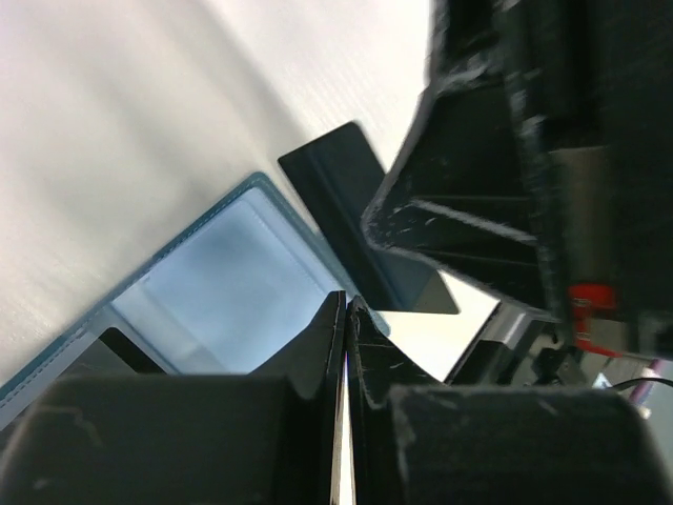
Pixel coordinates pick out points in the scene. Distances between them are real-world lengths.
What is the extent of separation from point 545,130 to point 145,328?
0.486ft

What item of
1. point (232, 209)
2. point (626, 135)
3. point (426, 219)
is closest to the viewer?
point (626, 135)

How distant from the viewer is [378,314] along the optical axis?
214mm

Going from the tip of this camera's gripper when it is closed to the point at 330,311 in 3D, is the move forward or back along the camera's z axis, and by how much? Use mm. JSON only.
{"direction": "back", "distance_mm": 27}

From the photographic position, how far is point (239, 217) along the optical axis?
0.17 m

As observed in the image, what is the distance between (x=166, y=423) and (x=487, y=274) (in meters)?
0.10

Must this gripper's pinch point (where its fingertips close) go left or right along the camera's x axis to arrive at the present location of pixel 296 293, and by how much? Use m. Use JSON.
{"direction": "left", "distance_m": 0.021}

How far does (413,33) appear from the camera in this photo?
0.735 feet

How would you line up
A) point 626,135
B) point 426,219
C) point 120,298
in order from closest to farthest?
point 626,135 → point 426,219 → point 120,298

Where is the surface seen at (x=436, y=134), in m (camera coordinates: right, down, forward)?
(0.025, -0.032, 0.109)

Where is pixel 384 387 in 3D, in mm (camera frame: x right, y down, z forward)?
(7, 23, 71)

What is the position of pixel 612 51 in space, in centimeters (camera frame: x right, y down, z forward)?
(3.8, -2.8, 5.7)

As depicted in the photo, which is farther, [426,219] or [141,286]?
[141,286]

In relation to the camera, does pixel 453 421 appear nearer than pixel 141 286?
Yes

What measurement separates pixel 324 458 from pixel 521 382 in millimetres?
231

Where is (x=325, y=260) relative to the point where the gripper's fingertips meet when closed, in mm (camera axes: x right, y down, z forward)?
(-9, -16, 43)

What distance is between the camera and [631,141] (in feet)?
0.20

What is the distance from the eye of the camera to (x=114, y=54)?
0.16 m

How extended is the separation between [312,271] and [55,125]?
113mm

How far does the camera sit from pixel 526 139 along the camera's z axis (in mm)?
76

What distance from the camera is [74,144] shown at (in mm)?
150

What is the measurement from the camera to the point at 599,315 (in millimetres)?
82

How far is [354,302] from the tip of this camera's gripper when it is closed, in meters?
0.01

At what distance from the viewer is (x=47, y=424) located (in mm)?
31

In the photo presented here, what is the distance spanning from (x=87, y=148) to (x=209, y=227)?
52 mm

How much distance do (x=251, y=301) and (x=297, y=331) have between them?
2.5 centimetres

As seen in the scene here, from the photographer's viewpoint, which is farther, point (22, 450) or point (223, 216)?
point (223, 216)
